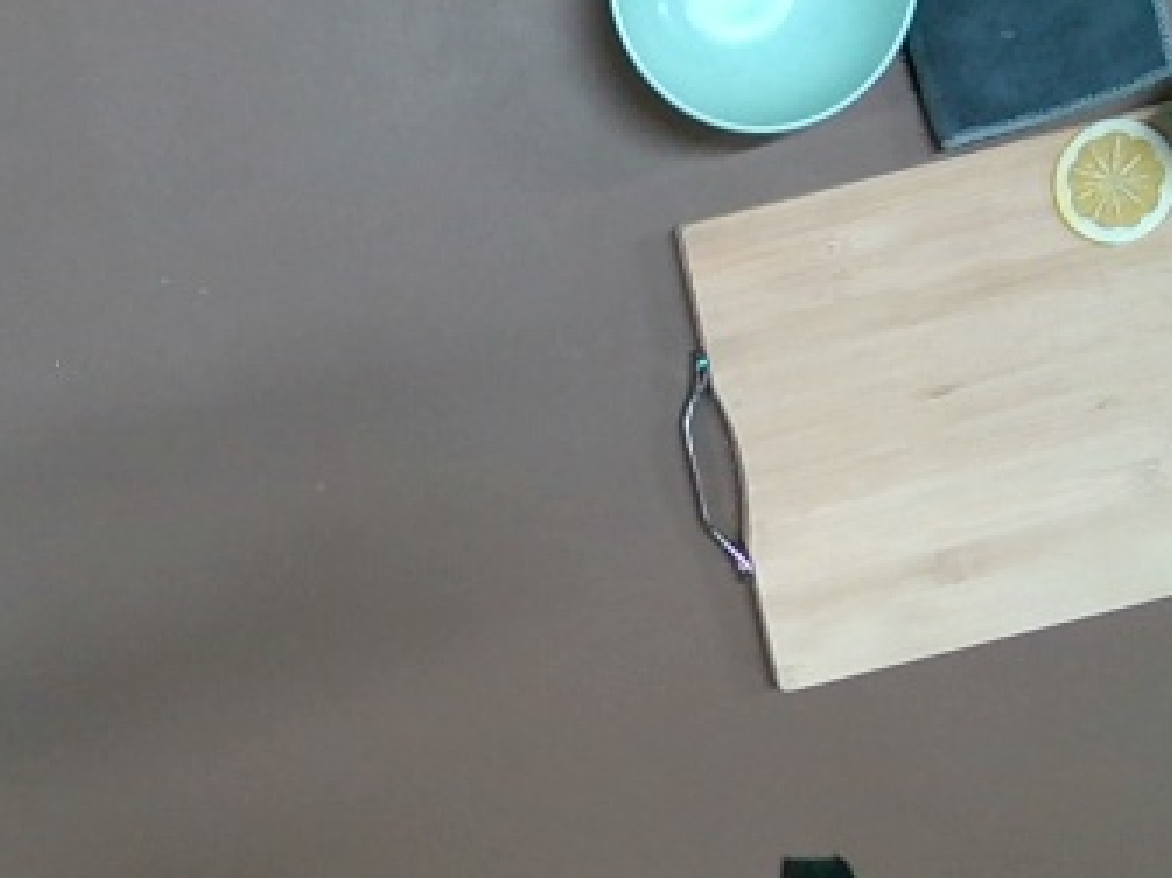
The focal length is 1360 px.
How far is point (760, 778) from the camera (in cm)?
68.3
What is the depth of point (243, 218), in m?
0.630
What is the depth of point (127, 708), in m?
0.665
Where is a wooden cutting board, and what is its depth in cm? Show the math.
Location: (970, 393)
Edge pixels: (1005, 146), (1115, 605)
Apparent size = √((1115 - 1005)² + (605 - 146)²) = 472 px
Real size ≈ 23.4 cm
Distance from the camera = focal length · real size / apparent size = 1360 · 23.4 / 472 = 67.4 cm
